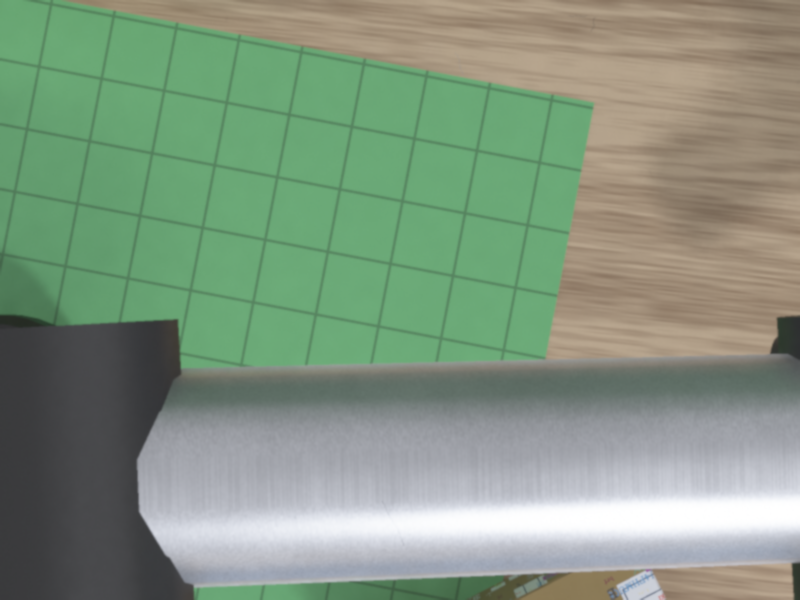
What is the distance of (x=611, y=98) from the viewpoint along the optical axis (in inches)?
34.71

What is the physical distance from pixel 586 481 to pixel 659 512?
0.02m

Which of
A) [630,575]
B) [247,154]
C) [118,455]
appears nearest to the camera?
[118,455]

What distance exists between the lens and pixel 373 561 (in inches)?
18.99

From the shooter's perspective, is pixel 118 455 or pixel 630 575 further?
pixel 630 575

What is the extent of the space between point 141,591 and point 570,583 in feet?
1.23

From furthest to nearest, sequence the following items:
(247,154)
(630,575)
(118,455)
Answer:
(247,154) > (630,575) > (118,455)

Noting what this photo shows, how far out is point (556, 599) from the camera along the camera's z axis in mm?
816

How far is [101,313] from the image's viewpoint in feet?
2.89

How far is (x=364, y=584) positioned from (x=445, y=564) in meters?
0.40

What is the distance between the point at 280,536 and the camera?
0.47 metres

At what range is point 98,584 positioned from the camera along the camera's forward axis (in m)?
0.46

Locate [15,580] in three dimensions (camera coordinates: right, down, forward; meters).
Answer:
(-0.083, 0.061, 0.453)

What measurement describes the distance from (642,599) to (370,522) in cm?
36.2

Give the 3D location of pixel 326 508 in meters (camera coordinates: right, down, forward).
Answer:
(-0.017, 0.047, 0.472)

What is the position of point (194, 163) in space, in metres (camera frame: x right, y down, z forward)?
(-0.087, -0.058, 0.881)

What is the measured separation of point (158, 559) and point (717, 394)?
5.36 inches

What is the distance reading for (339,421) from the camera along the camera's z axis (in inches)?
18.73

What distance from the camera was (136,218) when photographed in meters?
0.88

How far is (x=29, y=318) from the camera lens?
2.808 ft

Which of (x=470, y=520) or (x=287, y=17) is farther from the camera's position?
(x=287, y=17)

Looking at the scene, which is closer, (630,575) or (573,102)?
(630,575)

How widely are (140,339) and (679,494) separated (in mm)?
129
